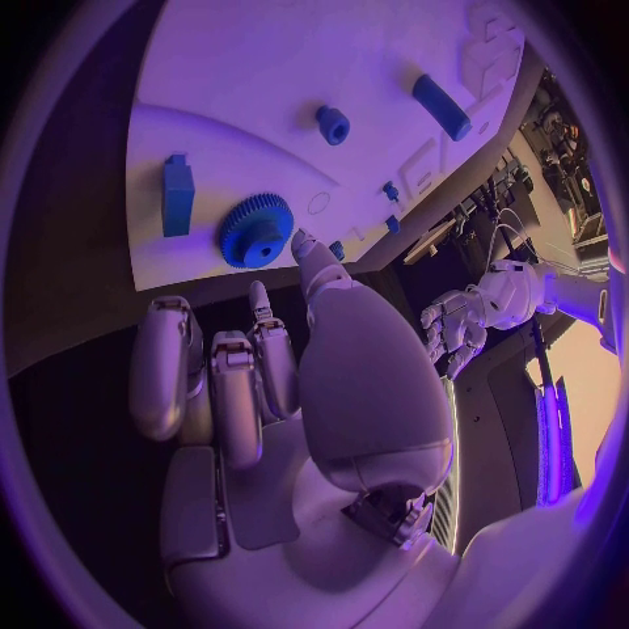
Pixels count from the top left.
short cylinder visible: 1
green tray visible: 0
